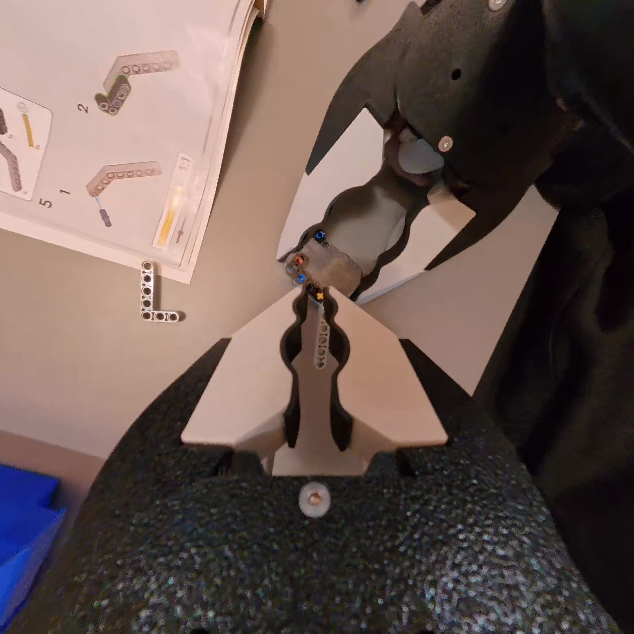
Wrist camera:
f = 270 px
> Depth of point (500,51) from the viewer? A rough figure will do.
Along the camera's viewing axis, point (500,51) is 4 in out.
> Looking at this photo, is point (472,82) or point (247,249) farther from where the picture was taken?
As for point (472,82) and point (247,249), the farther away is point (247,249).
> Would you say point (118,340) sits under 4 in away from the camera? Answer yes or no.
no
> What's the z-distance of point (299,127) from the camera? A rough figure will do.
The distance from the camera to point (299,127) is 7 in.
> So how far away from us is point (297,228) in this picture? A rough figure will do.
Seen from the camera, point (297,228) lies at a depth of 6 in.
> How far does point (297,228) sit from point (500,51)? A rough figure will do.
The direct distance between point (500,51) and point (297,228) works out to 4 in.
